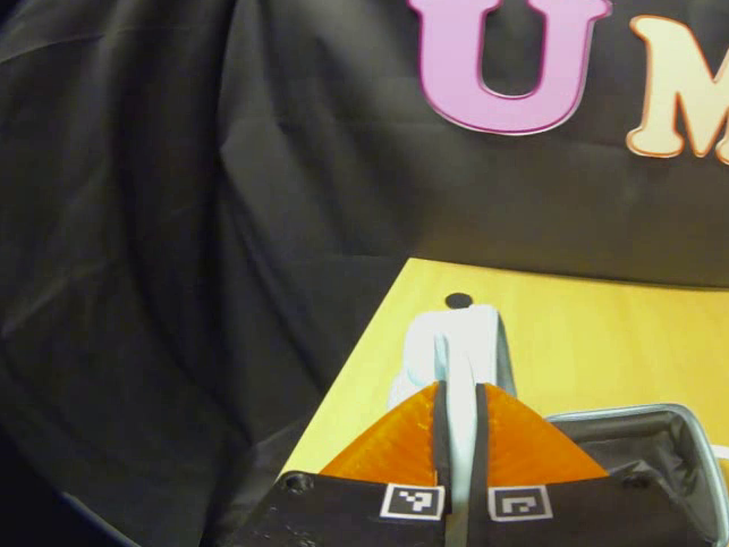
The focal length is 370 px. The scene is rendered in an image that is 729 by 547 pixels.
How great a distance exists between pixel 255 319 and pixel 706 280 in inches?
42.00

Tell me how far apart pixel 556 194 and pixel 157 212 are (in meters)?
0.74

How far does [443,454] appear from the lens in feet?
0.30

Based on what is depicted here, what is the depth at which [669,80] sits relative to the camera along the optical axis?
344 mm

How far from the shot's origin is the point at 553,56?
1.324 feet

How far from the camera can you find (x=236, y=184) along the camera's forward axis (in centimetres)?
73.8

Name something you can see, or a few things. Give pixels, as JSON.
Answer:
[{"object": "lid handle", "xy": [456, 356]}]

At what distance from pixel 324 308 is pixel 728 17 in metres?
1.15

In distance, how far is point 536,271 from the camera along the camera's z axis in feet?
2.27

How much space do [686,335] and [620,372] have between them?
19.3 centimetres

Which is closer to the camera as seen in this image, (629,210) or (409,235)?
(629,210)

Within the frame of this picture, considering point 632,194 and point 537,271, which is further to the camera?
point 537,271

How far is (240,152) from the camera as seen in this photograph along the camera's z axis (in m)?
0.71

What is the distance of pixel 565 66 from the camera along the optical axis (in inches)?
15.98

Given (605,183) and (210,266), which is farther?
(210,266)

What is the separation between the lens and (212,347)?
80.2 cm

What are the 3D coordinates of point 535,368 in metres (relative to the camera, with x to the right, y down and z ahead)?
(0.252, 0.173, 0.497)

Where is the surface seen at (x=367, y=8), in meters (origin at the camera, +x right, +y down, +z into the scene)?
(-0.035, -0.503, 0.469)
